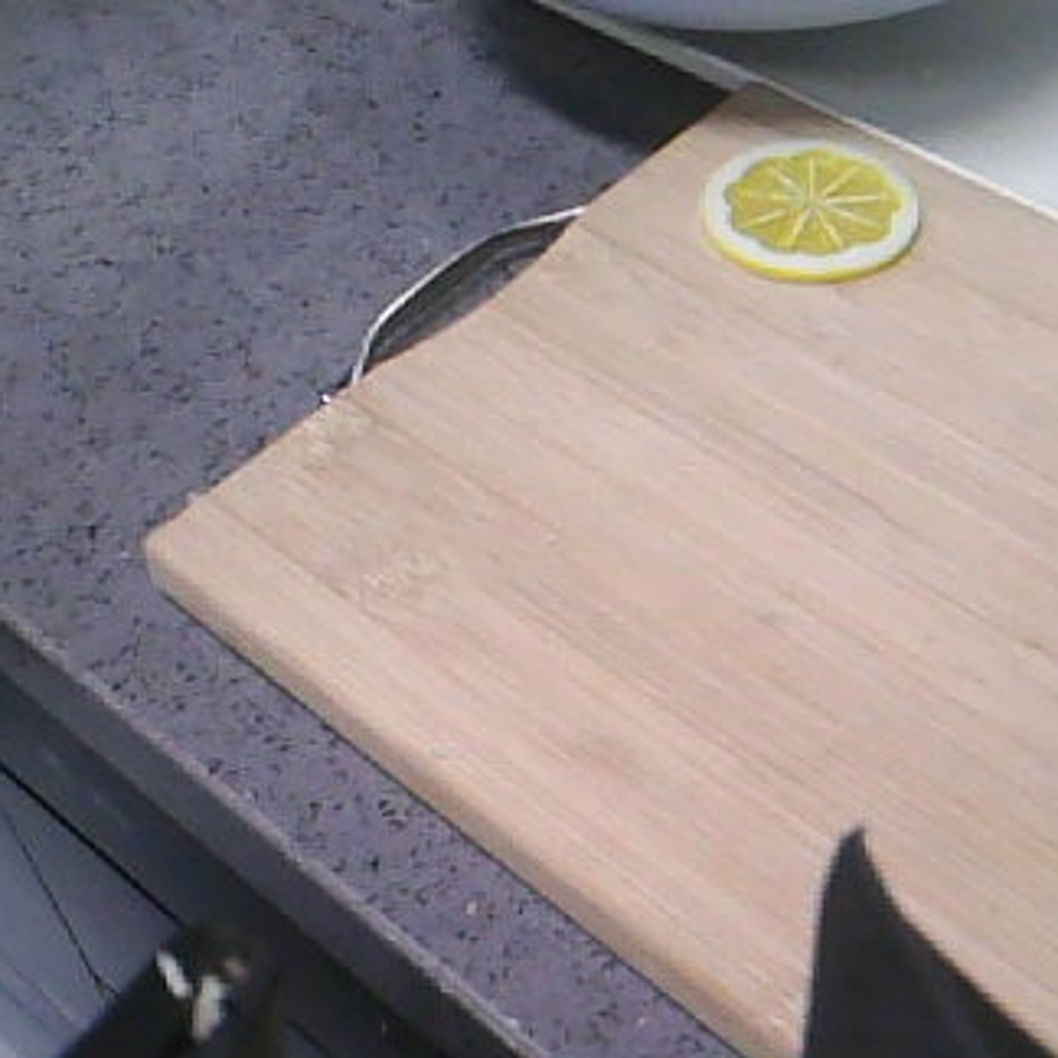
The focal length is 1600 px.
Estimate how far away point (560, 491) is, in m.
0.38
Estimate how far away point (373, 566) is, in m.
0.37
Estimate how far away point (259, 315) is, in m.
0.45
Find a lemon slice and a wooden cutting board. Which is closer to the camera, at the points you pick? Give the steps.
Lemon slice: at (814, 210), depth ≈ 43.7 cm
Wooden cutting board: at (1010, 560), depth ≈ 36.4 cm
Depths: 36.4 < 43.7
Closer to the camera: wooden cutting board
